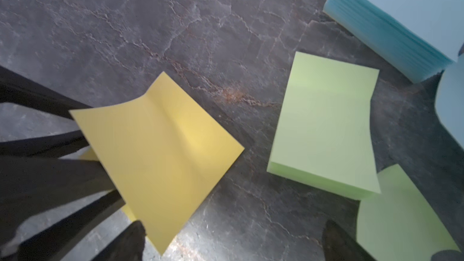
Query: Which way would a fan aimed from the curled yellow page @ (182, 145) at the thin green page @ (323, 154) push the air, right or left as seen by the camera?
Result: Right.
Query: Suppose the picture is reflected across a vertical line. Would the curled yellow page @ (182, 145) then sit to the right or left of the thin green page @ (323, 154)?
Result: Right.
